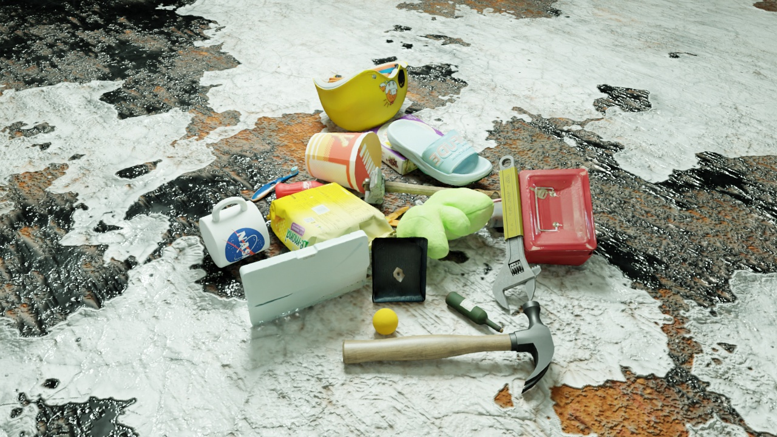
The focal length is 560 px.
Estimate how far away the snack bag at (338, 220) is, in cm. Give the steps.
Endpoints: (269, 224), (382, 214)
Actual size: about 20.1 cm
Size in the image = sqrt((382 - 269)^2 + (224 - 214)^2) = 113 px
Distance from the camera = focal length * actual size / size in the image = 560 * 20.1 / 113 = 99.6 cm
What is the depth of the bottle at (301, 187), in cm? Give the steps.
Endpoints: (276, 197), (323, 183)
Actual size: about 9.8 cm
Size in the image = sqrt((323 - 276)^2 + (197 - 183)^2) = 49 px
Distance from the camera = focal length * actual size / size in the image = 560 * 9.8 / 49 = 112.0 cm
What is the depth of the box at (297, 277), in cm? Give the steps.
Endpoints: (245, 297), (370, 258)
Actual size: about 20.1 cm
Size in the image = sqrt((370 - 245)^2 + (297 - 258)^2) = 131 px
Distance from the camera = focal length * actual size / size in the image = 560 * 20.1 / 131 = 85.9 cm
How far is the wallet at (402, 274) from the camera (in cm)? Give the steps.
Endpoints: (399, 237), (399, 302)
Actual size: about 10.5 cm
Size in the image = 302 - 237 = 65 px
Distance from the camera = focal length * actual size / size in the image = 560 * 10.5 / 65 = 90.5 cm
